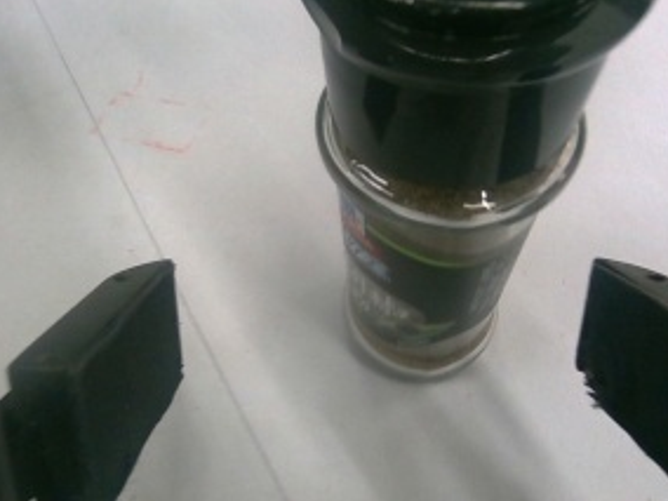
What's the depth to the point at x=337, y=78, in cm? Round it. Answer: 7 centimeters
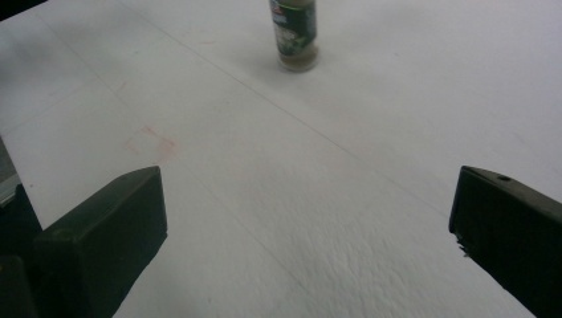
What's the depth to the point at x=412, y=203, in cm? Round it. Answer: 19 centimeters
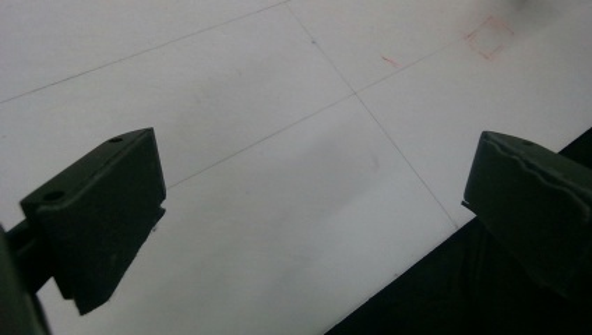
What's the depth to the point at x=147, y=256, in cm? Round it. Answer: 15 centimeters
